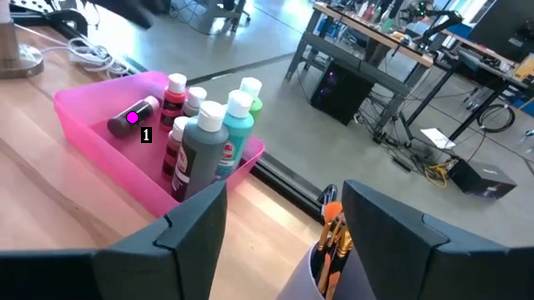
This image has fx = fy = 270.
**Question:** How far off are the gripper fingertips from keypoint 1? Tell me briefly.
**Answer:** My estimate: 398 millimetres.

